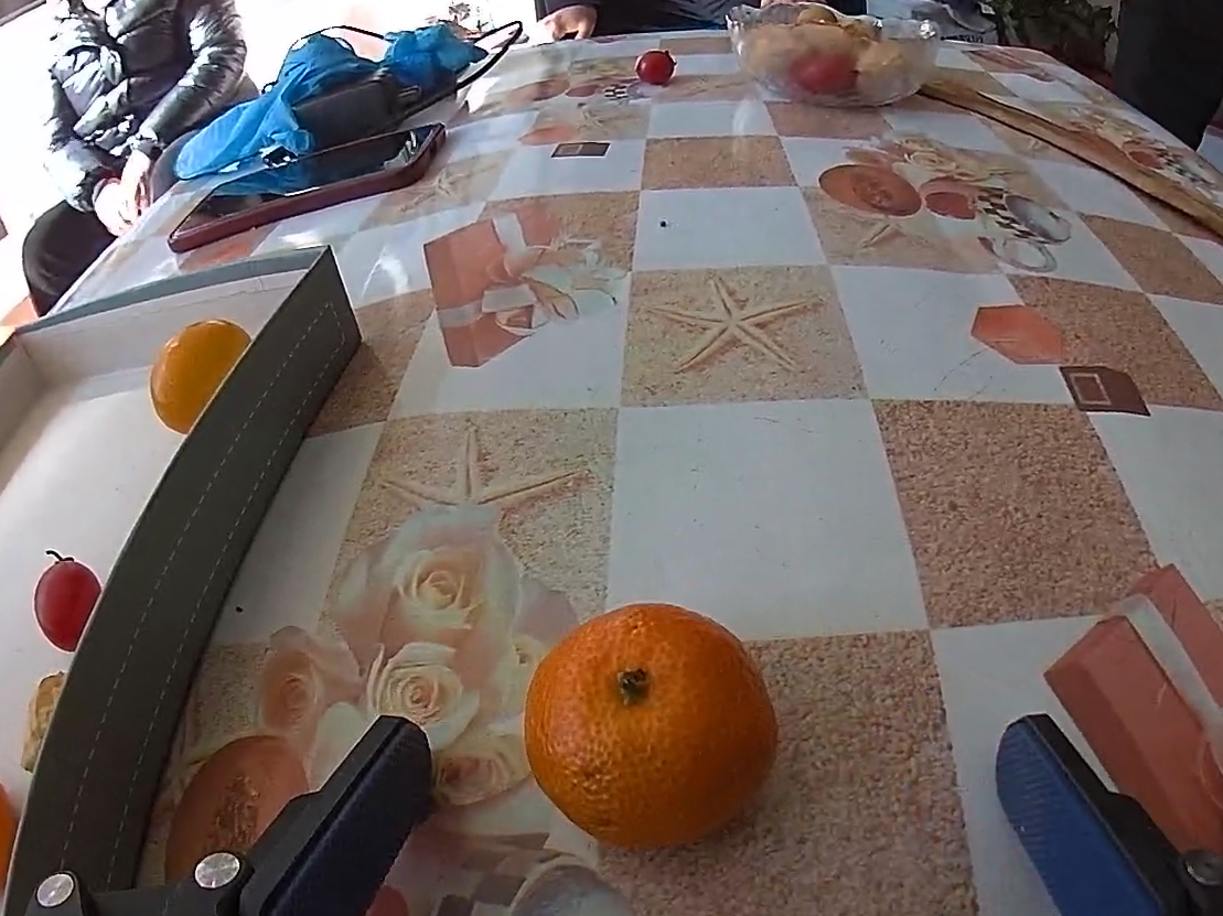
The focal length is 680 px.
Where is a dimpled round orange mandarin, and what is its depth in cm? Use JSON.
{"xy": [652, 726], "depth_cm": 8.7}
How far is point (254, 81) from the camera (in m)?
1.006
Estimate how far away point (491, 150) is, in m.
0.285
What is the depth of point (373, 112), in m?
0.313
